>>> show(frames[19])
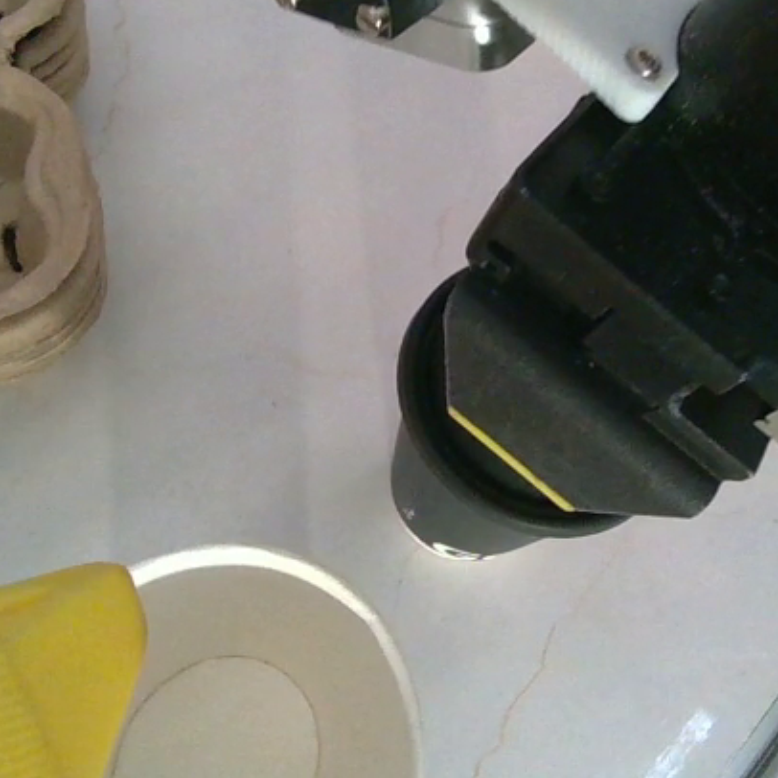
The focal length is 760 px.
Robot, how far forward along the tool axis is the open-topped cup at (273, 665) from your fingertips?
Around 10.3 cm forward.
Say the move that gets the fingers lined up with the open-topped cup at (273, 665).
About 7.8 cm to the left and 13.8 cm down.
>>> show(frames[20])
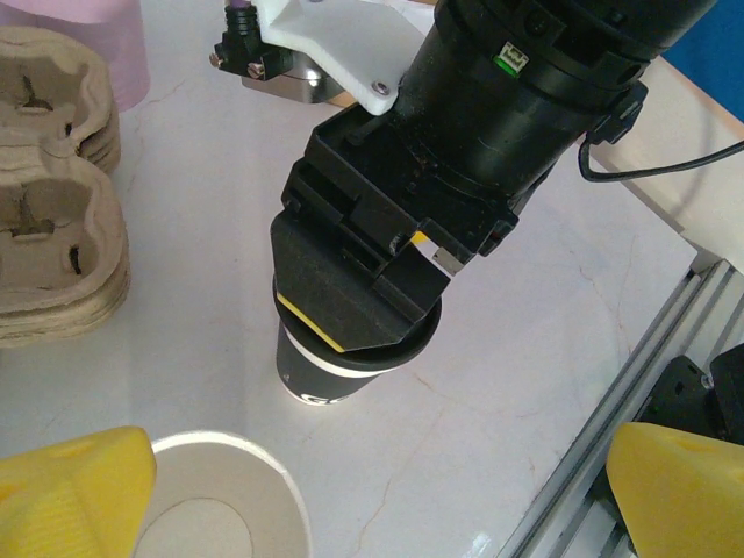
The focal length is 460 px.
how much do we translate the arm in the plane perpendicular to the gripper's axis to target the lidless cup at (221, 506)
Move 8.8 cm to the left and 15.5 cm down.
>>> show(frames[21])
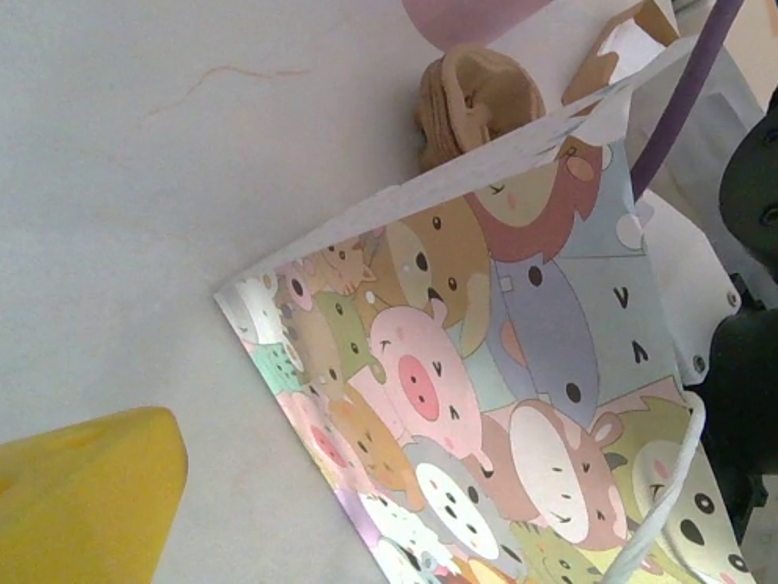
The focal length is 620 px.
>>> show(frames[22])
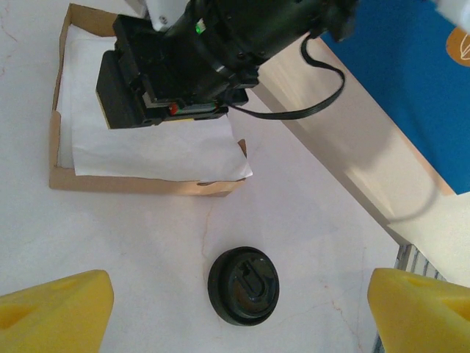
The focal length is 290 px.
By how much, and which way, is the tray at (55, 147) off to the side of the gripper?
Around 16.9 cm to the left.
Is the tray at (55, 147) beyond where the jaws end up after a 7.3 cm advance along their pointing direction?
yes
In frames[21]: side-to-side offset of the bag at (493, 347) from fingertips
My estimate is 0.2 cm to the right.
